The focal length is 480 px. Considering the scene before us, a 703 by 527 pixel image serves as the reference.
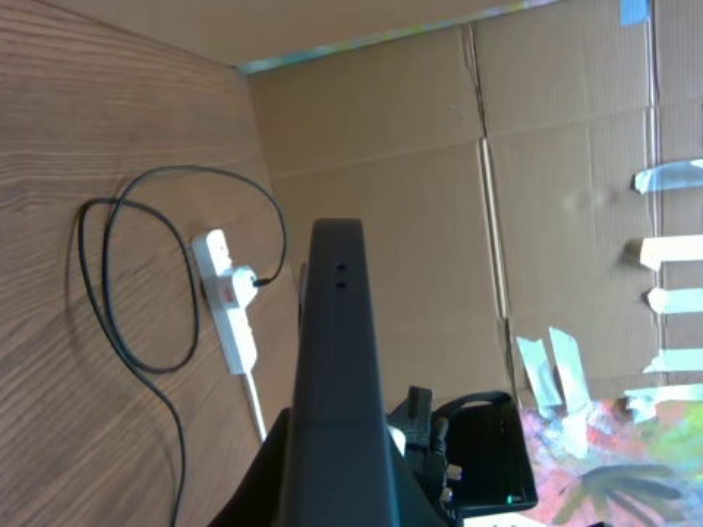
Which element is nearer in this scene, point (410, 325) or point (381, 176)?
point (381, 176)

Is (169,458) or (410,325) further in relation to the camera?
(410,325)

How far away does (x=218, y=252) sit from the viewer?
0.648m

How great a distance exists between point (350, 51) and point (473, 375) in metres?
0.735

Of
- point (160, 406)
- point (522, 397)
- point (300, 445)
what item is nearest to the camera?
point (300, 445)

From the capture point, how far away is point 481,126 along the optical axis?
93.0 centimetres

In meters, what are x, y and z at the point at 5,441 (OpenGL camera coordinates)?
(-0.241, -0.124, -0.320)

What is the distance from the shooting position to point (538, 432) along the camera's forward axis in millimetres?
1104

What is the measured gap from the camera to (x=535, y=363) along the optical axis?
105.5cm

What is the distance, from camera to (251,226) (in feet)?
2.797

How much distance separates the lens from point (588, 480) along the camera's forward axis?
1.128 m

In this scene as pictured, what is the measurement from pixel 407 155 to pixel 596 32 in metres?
0.403

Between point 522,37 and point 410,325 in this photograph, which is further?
point 410,325

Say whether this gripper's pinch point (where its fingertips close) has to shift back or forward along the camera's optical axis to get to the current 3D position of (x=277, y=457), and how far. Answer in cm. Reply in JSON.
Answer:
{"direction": "back", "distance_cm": 2.4}

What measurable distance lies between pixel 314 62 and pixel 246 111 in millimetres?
165

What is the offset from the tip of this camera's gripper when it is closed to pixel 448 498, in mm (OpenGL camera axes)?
(58, -97, -169)

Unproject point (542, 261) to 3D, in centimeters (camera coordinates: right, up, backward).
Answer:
(39.3, 0.5, -99.0)

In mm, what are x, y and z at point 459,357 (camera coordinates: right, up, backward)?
(240, -211, -1070)

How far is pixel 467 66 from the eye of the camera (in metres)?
0.904

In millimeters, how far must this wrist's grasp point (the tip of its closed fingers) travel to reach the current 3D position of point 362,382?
22

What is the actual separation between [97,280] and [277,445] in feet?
1.408

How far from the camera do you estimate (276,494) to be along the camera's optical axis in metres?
0.062

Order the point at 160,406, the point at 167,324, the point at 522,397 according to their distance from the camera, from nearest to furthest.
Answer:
the point at 160,406, the point at 167,324, the point at 522,397

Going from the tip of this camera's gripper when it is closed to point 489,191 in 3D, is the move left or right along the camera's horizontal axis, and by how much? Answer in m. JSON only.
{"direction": "right", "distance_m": 0.280}

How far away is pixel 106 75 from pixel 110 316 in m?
0.262

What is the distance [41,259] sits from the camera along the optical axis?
378 millimetres

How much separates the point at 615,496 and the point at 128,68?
1.319 meters
